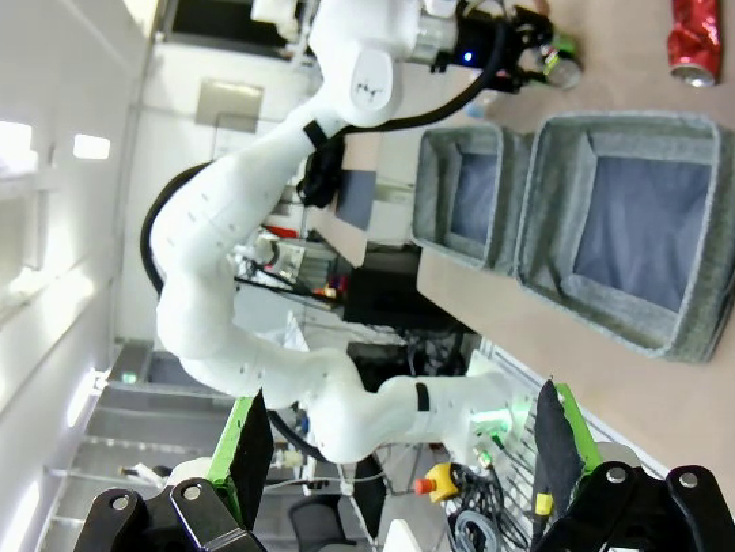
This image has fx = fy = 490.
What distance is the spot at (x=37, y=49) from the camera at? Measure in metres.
2.357
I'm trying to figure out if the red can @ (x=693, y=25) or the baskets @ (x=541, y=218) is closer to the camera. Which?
red can
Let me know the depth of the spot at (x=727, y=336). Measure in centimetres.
38.3
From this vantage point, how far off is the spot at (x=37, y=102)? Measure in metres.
2.552
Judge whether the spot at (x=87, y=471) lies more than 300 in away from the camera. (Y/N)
N
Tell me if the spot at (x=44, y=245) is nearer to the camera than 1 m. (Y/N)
N
